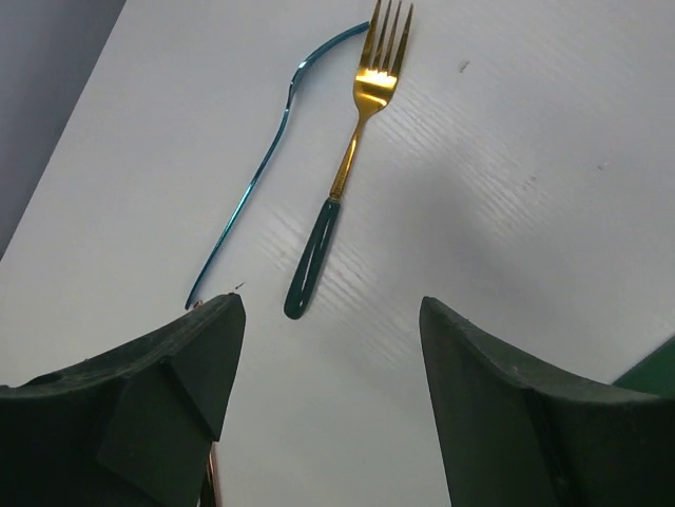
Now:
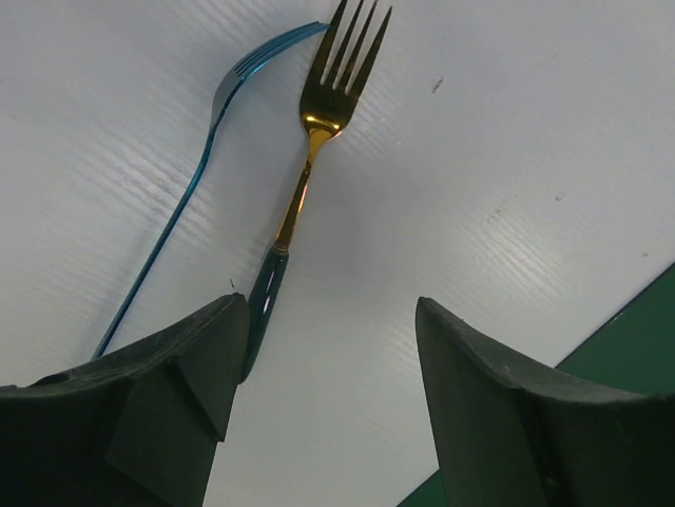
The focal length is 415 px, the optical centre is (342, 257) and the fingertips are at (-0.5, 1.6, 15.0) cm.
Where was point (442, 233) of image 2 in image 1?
[478, 198]
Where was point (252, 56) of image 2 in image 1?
[319, 50]
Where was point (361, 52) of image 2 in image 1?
[395, 41]
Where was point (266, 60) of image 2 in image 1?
[327, 51]
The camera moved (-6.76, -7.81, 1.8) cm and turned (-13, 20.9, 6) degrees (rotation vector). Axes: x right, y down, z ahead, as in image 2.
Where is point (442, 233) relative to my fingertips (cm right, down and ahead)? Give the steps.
Same point in image 1: (478, 198)
Lens distortion: small
With the camera's turn undone = (478, 198) rotated by (13, -20.9, -6) degrees = (313, 95)
Parallax in y = 95 - 233 = -138 px
Pixels from centre = 95 - 257 = -162 px
Depth = (focal length * move down - pixels from centre * move ahead) / parallax = (415 * (-7.81) - (-162) * 1.8) / (-138) = (-3241.15 - (-291.6)) / (-138) = -2949.55 / (-138) = 21.4 cm
Right of the camera = (x - centre x) * depth / focal length = (442 - 342) * 21.4 / 415 = 5.2 cm
Down from the camera = (y - centre y) * depth / focal length = (233 - 257) * 21.4 / 415 = -1.2 cm
Offset = (right, down, depth) - fingertips = (5.2, -1.2, 21.4) - (-0.5, 1.6, 15.0) = (5.7, -2.8, 6.4) cm
Would the fingertips close on that exact spot? no
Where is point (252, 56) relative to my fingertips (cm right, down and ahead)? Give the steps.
Same point in image 1: (319, 50)
Lens distortion: small
With the camera's turn undone = (319, 50) rotated by (13, -20.9, -6) degrees = (102, -107)
Parallax in y = -107 - 56 = -163 px
Pixels from centre = -107 - 257 = -364 px
Depth = (focal length * move down - pixels from centre * move ahead) / parallax = (415 * (-7.81) - (-364) * 1.8) / (-163) = (-3241.15 - (-655.2)) / (-163) = -2585.95 / (-163) = 15.9 cm
Right of the camera = (x - centre x) * depth / focal length = (252 - 342) * 15.9 / 415 = -3.4 cm
Down from the camera = (y - centre y) * depth / focal length = (56 - 257) * 15.9 / 415 = -7.7 cm
Offset = (right, down, depth) - fingertips = (-3.4, -7.7, 15.9) - (-0.5, 1.6, 15.0) = (-2.9, -9.3, 0.9) cm
Would the fingertips close on that exact spot? no
